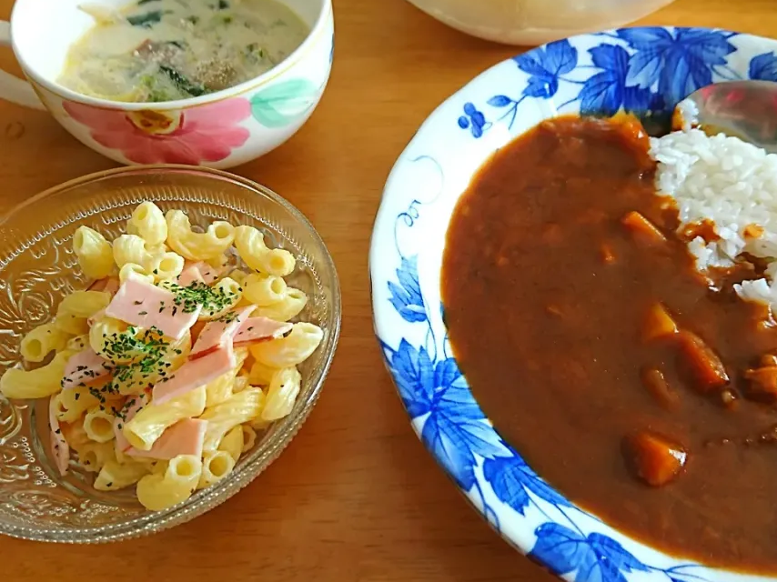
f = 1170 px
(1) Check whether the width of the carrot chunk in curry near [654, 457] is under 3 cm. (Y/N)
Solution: Y
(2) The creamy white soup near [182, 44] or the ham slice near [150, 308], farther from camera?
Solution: The creamy white soup, by depth.
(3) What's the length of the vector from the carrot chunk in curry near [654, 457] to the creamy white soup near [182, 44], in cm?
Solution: Straight line: 24.6 cm.
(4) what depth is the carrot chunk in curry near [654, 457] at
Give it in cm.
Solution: I'd say 36.6 cm.
